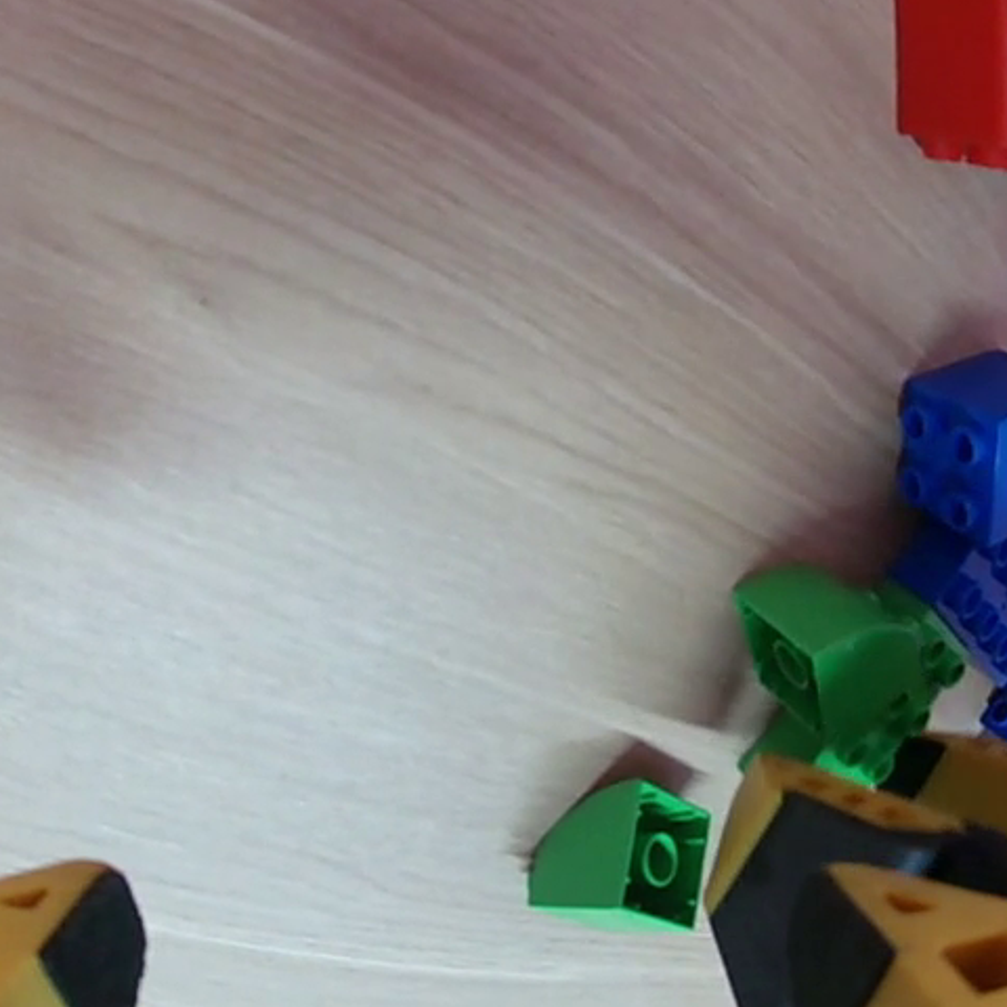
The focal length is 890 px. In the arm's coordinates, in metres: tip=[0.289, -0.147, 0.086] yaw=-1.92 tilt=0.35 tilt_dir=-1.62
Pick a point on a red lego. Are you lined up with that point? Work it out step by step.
Red lego: pixel (984, 68)
Where the gripper would land: (322, 601)
Gap right in the picture ≈ 0.125 m
Gap up in the picture ≈ 0.107 m
Picture right, in the arm's axes = (cos(yaw), sin(yaw)) = (cos(-1.92), sin(-1.92)) = (-0.342, -0.940)
Picture up, in the arm's axes = (-sin(yaw), cos(yaw)) = (0.940, -0.342)
Move = gap right × picture right + gap up × picture up = 0.125 × (-0.342, -0.940) + 0.107 × (0.940, -0.342) = (0.058, -0.154) m
Goal = tip + move = (0.289, -0.147) + (0.058, -0.154) = (0.347, -0.301) m
Distance to move = √(0.058² + (-0.154)²) = 0.165 m
Lined up (within 0.02 m)? 0.165 ≥ 0.02, so no
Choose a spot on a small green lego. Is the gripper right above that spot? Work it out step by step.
Small green lego: pixel (624, 854)
Where the gripper would land: (322, 601)
Gap right in the picture ≈ 0.058 m
Gap up in the picture ≈ -0.063 m
Picture right, in the arm's axes = (cos(yaw), sin(yaw)) = (cos(-1.92), sin(-1.92)) = (-0.342, -0.940)
Picture up, in the arm's axes = (-sin(yaw), cos(yaw)) = (0.940, -0.342)
Move = gap right × picture right + gap up × picture up = 0.058 × (-0.342, -0.940) + (-0.063) × (0.940, -0.342) = (-0.079, -0.033) m
Goal = tip + move = (0.289, -0.147) + (-0.079, -0.033) = (0.210, -0.180) m
Distance to move = √((-0.079)² + (-0.033)²) = 0.086 m
Lined up (within 0.02 m)? 0.086 ≥ 0.02, so no
